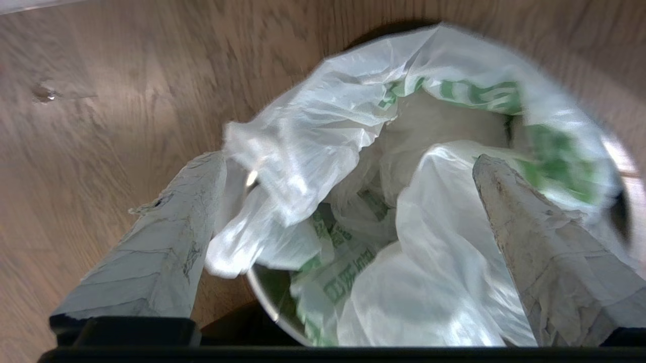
**distance camera the spot at <586, 45>
a. 0.365m b. 0.194m**
a. 0.365m

**Distance between the spot at <566, 20> and the spot at <586, 45> please
a. 0.287m b. 0.073m c. 0.037m d. 0.145m**
c. 0.037m

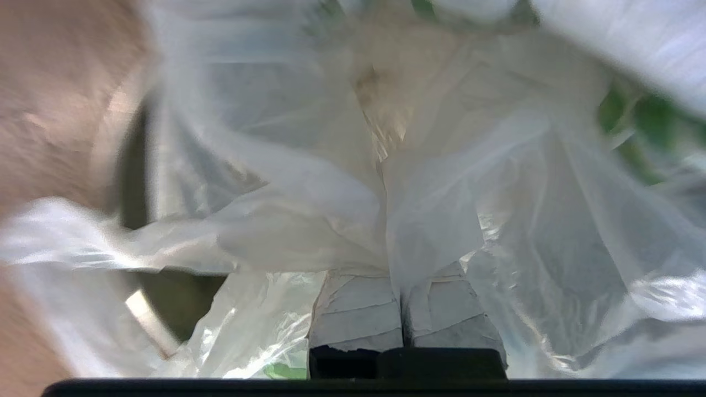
**distance camera the spot at <59, 116>
a. 0.473m b. 0.219m**
a. 0.473m

**Distance between the spot at <59, 116> and the spot at <86, 145> please
a. 0.023m b. 0.048m**
b. 0.048m

